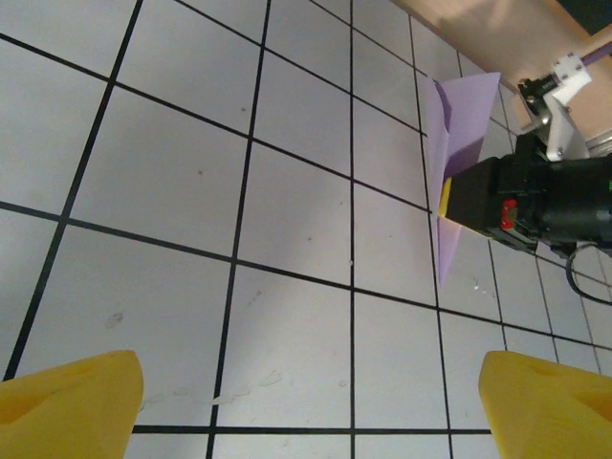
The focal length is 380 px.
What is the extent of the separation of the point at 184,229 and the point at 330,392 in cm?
14.6

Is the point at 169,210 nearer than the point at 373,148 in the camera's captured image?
Yes

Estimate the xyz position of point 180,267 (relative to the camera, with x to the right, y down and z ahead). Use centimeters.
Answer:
(-7.5, 2.2, 22.9)

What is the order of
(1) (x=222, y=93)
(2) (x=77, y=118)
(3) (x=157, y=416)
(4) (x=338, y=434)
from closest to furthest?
(3) (x=157, y=416), (2) (x=77, y=118), (4) (x=338, y=434), (1) (x=222, y=93)

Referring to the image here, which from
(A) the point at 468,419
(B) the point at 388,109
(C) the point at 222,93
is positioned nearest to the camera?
(C) the point at 222,93

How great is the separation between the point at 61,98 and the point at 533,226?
0.305 m

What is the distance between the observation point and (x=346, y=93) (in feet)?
1.231

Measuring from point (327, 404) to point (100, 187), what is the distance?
0.197 metres

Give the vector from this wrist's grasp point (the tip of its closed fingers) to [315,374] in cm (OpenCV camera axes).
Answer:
(0.6, 6.2, 16.1)

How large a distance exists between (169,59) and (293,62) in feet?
0.388

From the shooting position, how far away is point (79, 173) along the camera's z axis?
0.215 meters

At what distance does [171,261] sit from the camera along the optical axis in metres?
0.227

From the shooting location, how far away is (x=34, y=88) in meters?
0.217

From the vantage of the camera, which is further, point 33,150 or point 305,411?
point 305,411

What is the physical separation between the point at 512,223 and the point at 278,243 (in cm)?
15.9

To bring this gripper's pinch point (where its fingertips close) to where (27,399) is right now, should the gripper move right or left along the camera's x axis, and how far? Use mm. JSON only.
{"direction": "left", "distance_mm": 54}

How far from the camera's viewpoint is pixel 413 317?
323mm

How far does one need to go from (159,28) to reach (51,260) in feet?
0.615

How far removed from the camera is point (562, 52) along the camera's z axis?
58.7 cm

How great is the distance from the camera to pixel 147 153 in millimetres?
241

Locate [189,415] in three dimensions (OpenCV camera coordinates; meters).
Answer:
(-0.063, 0.100, 0.205)

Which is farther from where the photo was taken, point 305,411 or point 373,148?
point 373,148

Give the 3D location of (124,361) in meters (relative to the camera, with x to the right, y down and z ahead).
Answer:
(-0.041, 0.030, 0.086)

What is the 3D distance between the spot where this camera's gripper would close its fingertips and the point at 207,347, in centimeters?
14.5

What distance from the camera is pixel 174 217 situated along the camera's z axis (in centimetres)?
23.7

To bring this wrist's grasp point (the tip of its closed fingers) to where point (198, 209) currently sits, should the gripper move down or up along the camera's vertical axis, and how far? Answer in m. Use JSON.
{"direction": "up", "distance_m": 0.048}

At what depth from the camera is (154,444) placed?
0.192m
